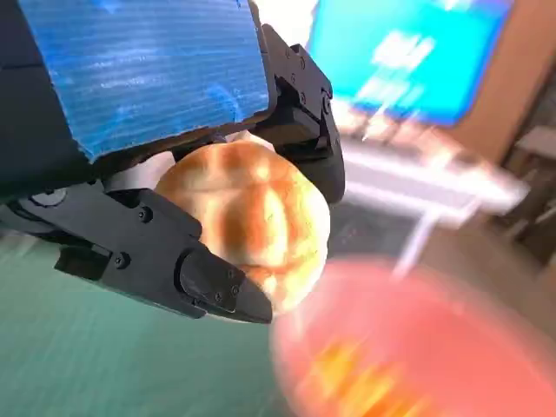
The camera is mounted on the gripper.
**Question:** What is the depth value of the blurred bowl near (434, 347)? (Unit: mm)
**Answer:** Roughly 289 millimeters from the viewpoint.

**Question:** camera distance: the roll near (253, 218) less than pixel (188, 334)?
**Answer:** yes

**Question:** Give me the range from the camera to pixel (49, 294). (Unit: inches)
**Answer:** 12.9 inches, roughly.

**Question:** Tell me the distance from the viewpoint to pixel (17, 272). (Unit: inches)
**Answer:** 13.4 inches from the camera.

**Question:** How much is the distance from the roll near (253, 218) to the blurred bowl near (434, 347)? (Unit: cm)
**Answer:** It comes to 24.4 centimeters.

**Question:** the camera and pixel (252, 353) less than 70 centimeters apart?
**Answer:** yes

